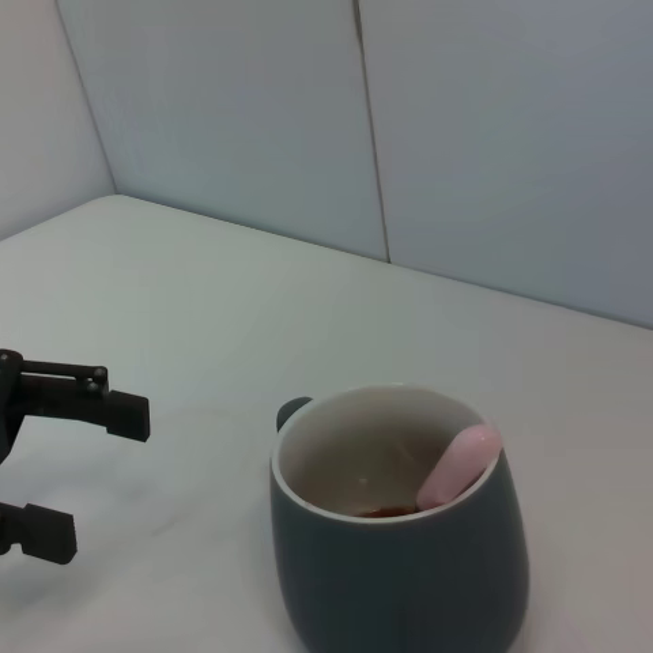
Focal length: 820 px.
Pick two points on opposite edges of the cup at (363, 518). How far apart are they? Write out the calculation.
Actual size ~ 8.7 cm
Opposite edges: (272, 518), (521, 518)
Apparent size = 521 - 272 = 249 px
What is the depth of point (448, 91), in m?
0.48
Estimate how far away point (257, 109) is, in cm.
61.2
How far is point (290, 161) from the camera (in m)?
0.62
